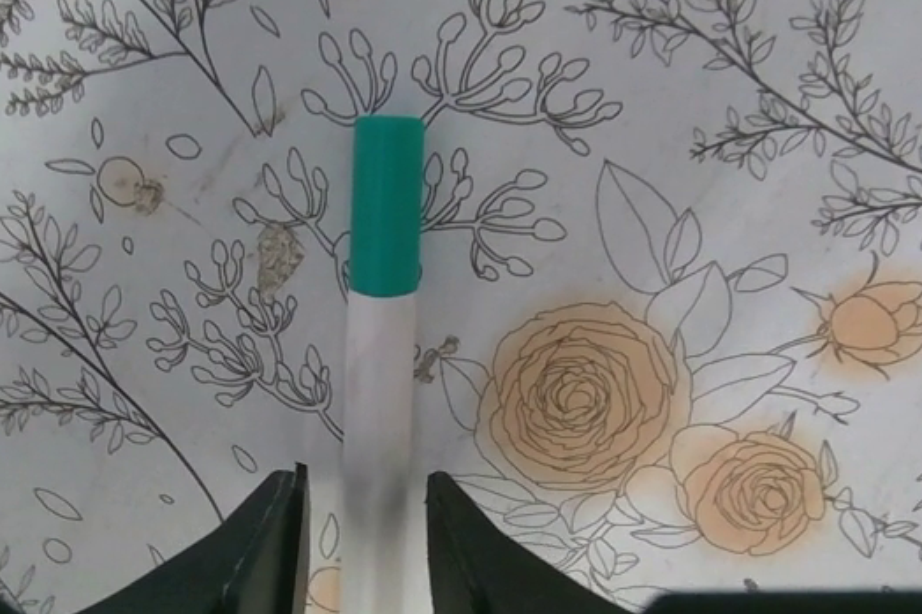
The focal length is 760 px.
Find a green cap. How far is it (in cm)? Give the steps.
Location: (389, 136)
Opposite edges: (382, 296), (390, 117)
Apparent size = √((390 - 382)² + (296 - 117)²) = 179 px
True size ≈ 3.0 cm
Depth = focal length · true size / apparent size = 760 · 3.0 / 179 = 12.7 cm
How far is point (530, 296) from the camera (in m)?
0.142
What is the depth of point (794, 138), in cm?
13.1
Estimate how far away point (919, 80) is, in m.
0.127
